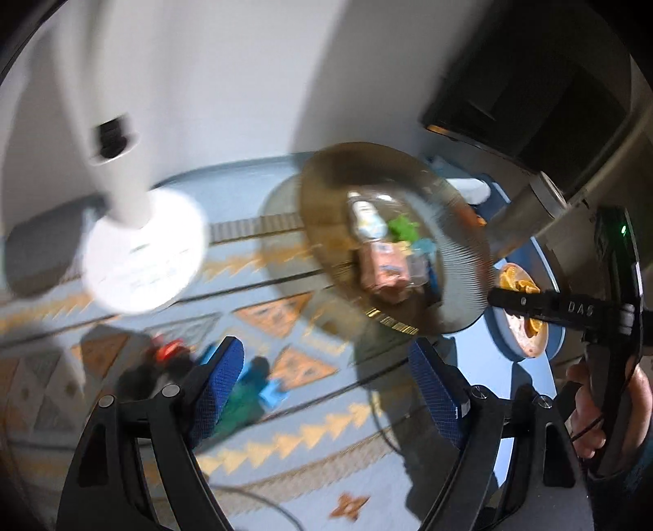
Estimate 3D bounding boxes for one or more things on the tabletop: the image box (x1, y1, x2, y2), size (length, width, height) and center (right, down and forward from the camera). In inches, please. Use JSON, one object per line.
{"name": "red toy", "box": [155, 339, 188, 363], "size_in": [1.3, 0.5, 0.7], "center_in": [-5.6, 3.1, 7.3]}

